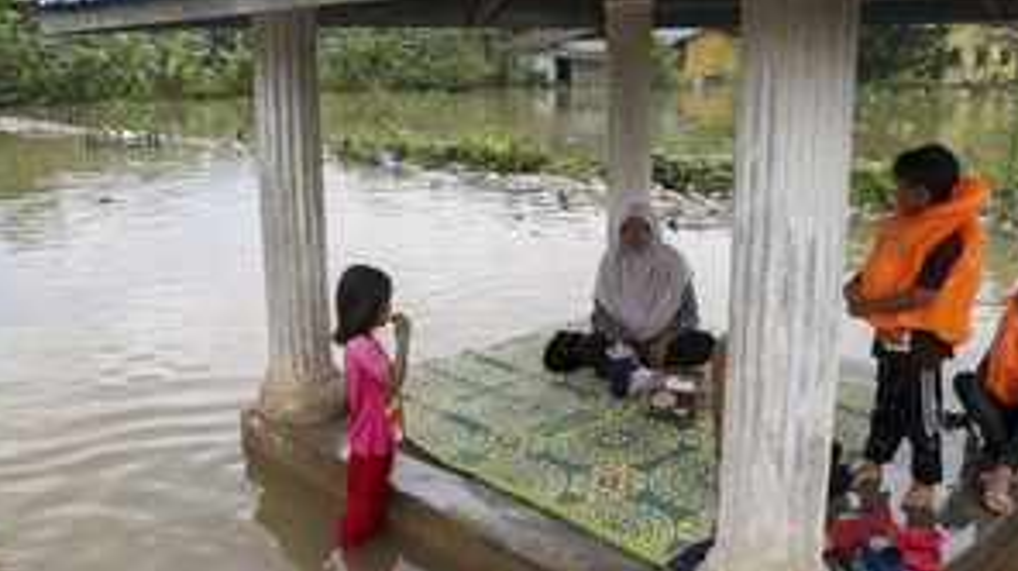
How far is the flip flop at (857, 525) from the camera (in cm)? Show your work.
Endpoints: (827, 536), (895, 519)
Actual size ~ 28.5 cm
Size in the image = sqrt((895 - 827)**2 + (536 - 519)**2) = 70 px
Focal length ~ 930 px
Depth = focal length * actual size / size in the image = 930 * 28.5 / 70 = 378.6 cm
